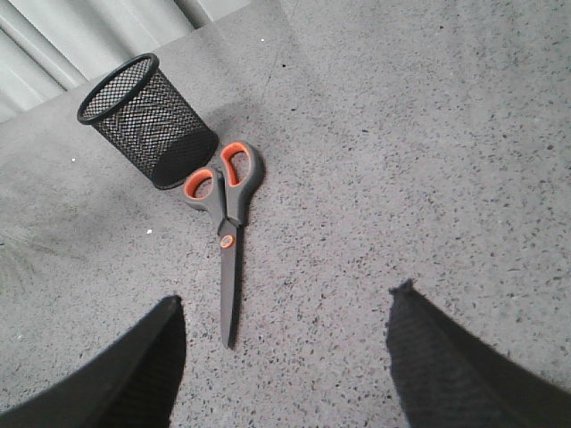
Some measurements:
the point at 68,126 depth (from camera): 0.733 meters.
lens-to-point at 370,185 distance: 0.296 meters.
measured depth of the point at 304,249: 0.290 meters.
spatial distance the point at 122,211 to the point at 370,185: 0.275 meters.
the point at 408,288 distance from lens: 0.233 meters.
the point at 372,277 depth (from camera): 0.248 meters.
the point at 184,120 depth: 0.410 meters.
